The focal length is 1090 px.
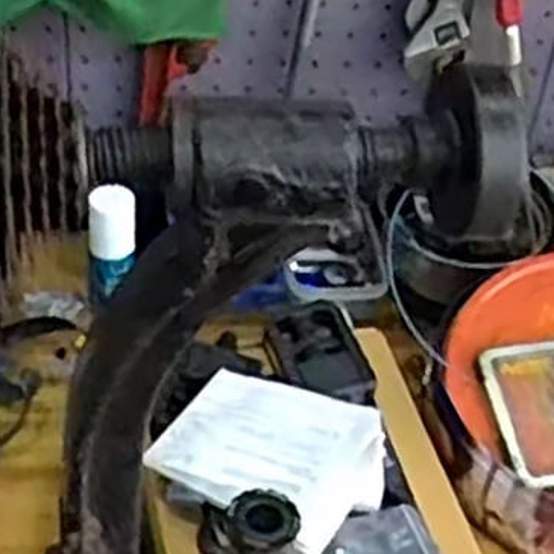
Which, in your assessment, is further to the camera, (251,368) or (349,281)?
(349,281)

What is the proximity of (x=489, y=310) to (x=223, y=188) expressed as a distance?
631 mm

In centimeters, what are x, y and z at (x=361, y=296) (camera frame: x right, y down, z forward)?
(7.8, 1.8, 100.9)

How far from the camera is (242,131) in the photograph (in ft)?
1.098

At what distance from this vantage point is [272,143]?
33.5cm

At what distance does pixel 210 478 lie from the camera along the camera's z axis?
2.465ft

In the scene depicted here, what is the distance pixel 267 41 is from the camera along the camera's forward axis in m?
0.990

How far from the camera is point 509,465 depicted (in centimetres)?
85.0

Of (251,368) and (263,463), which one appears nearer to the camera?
(263,463)

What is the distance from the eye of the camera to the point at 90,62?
979 mm

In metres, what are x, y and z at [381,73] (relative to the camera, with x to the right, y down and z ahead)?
(0.096, -0.186, 0.996)

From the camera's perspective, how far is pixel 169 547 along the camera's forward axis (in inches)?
30.58

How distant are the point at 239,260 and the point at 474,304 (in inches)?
22.74

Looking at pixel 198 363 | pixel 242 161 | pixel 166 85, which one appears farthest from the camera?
pixel 166 85

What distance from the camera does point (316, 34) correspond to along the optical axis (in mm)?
1001

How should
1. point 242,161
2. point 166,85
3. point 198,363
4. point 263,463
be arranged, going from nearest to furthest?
point 242,161
point 263,463
point 198,363
point 166,85

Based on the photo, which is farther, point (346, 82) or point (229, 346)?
point (346, 82)

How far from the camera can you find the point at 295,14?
37.79 inches

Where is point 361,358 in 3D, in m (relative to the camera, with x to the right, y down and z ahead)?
(0.069, 0.067, 0.893)

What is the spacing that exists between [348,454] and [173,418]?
145 mm

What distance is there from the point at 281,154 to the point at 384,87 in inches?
27.10

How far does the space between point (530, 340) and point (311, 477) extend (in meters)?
0.287

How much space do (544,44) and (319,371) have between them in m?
0.391
